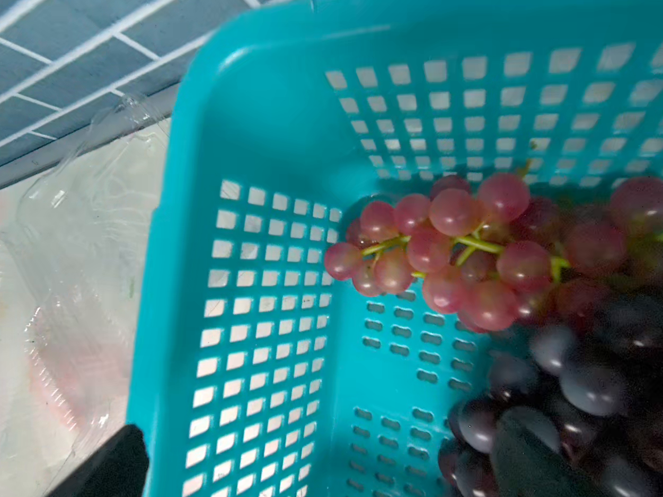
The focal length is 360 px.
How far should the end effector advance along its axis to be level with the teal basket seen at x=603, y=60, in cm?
4.5cm
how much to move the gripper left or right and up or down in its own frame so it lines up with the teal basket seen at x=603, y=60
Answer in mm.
Right by 80mm and up by 83mm
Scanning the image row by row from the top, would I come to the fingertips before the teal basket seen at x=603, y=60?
No
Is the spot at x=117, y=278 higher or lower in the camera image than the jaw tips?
Higher
